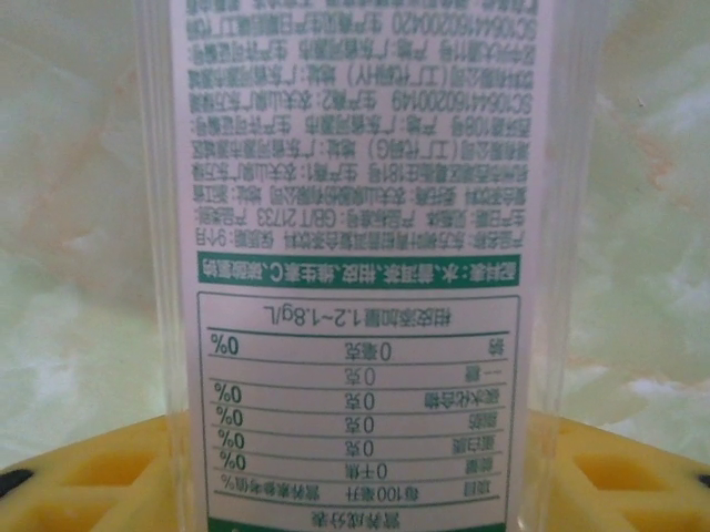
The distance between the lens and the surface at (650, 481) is 0.063 m.
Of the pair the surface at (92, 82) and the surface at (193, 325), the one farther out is the surface at (92, 82).
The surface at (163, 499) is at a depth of 0.063 m.
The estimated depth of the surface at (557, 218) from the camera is 0.119 m.
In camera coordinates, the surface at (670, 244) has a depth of 0.124 m.
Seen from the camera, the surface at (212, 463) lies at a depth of 0.061 m.
